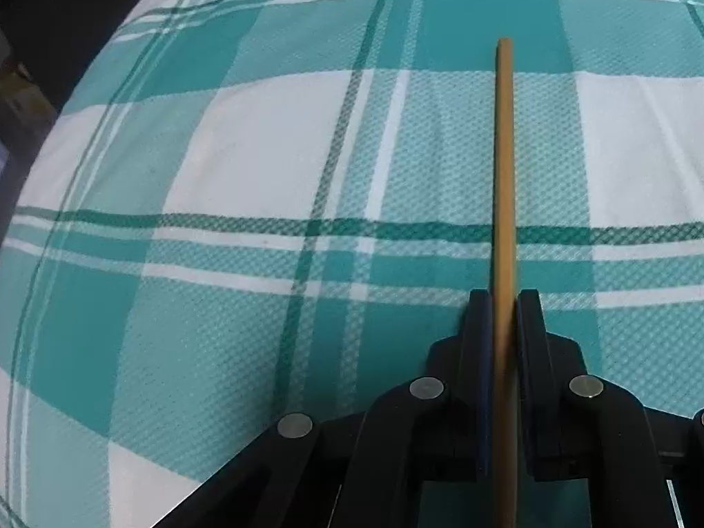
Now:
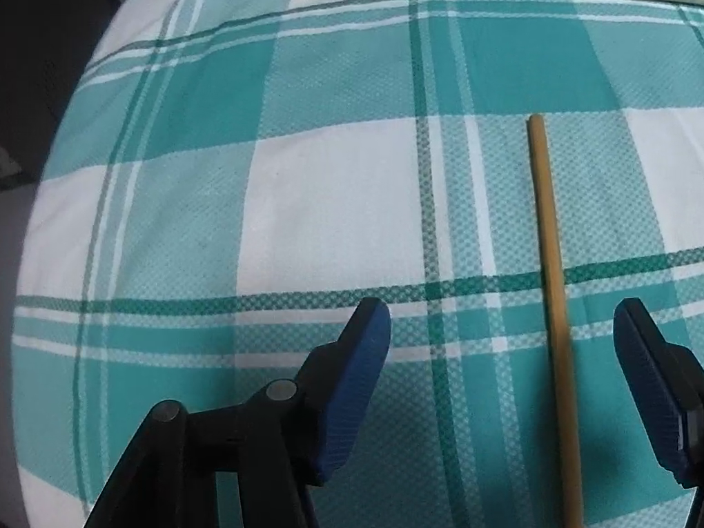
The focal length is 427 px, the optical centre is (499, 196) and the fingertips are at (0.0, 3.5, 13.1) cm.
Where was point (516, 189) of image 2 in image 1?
[427, 140]
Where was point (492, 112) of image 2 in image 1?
[429, 68]
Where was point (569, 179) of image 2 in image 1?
[489, 135]
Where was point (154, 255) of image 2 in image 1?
[116, 177]
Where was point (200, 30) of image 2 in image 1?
[210, 1]
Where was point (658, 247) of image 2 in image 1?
[580, 219]
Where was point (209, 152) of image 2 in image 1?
[181, 97]
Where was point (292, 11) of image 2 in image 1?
out of view
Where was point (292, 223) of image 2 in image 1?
[220, 157]
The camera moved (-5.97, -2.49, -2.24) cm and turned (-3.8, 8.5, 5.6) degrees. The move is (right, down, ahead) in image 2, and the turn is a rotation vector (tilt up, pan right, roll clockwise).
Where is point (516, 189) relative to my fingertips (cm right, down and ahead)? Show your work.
Match in image 1: (427, 140)
Lens distortion: small
Corrected for the turn = (427, 140) rotated by (3.8, -8.5, -5.6) degrees = (352, 119)
Parallax in x = 352 - 516 = -164 px
Pixels from centre = 352 - 499 = -147 px
Depth = (focal length × move right - pixels from centre × move ahead) / parallax = (427 × (-5.97) - (-147) × (-2.24)) / (-164) = (-2549.19 - 329.28) / (-164) = -2878.47 / (-164) = 17.6 cm
Right of the camera = (x - centre x) × depth / focal length = (516 - 499) × 17.6 / 427 = 0.7 cm
Down from the camera = (y - centre y) × depth / focal length = (189 - 196) × 17.6 / 427 = -0.3 cm
From the fingertips = (right, down, depth) - fingertips = (0.7, -0.3, 17.6) - (0.0, 3.5, 13.1) = (0.7, -3.8, 4.5) cm
If I closed now, would that point be between the fingertips? no
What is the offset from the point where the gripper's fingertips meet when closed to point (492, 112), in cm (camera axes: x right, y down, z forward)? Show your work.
Match in image 1: (429, 68)
Lens distortion: small
Corrected for the turn = (429, 68) rotated by (3.8, -8.5, -5.6) degrees = (345, 42)
Parallax in x = 345 - 492 = -147 px
Pixels from centre = 345 - 499 = -154 px
Depth = (focal length × move right - pixels from centre × move ahead) / parallax = (427 × (-5.97) - (-154) × (-2.24)) / (-147) = (-2549.19 - 344.96) / (-147) = -2894.15 / (-147) = 19.7 cm
Right of the camera = (x - centre x) × depth / focal length = (492 - 499) × 19.7 / 427 = -0.3 cm
Down from the camera = (y - centre y) × depth / focal length = (112 - 196) × 19.7 / 427 = -3.9 cm
From the fingertips = (right, down, depth) - fingertips = (-0.3, -3.9, 19.7) - (0.0, 3.5, 13.1) = (-0.3, -7.4, 6.6) cm
If I closed now, would that point be between the fingertips? no
